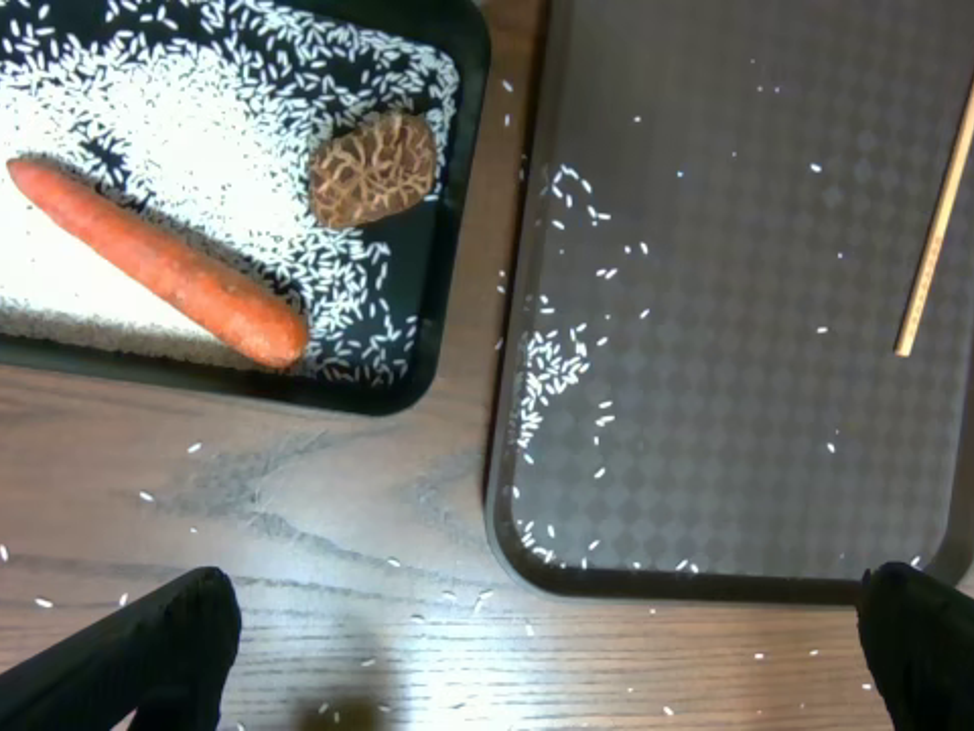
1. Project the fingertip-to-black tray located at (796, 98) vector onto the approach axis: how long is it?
321 millimeters
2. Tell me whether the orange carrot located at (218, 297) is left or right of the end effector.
left
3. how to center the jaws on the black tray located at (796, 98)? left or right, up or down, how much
136 millimeters to the right and 46 millimeters up
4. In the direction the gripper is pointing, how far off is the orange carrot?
187 millimeters
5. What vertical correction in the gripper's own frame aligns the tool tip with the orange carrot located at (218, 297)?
22 millimeters down
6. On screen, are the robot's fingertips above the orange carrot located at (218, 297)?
no
